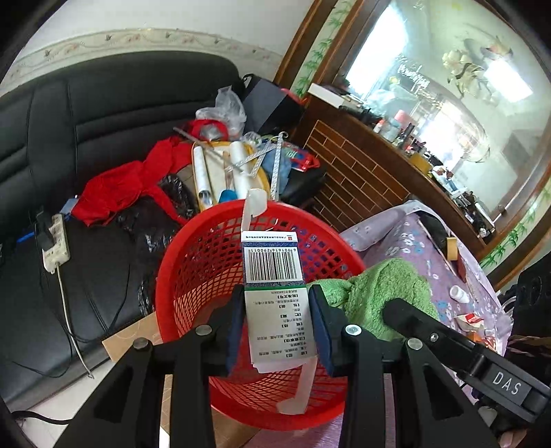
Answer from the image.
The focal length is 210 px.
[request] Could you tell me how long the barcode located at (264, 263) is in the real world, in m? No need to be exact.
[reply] About 0.03m
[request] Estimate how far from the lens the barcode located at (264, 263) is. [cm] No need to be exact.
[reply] About 11cm
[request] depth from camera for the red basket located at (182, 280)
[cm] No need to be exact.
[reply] About 15cm
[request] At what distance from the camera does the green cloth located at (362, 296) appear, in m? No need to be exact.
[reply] About 0.12m
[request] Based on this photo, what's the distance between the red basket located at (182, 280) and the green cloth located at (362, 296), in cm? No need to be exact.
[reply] About 13cm
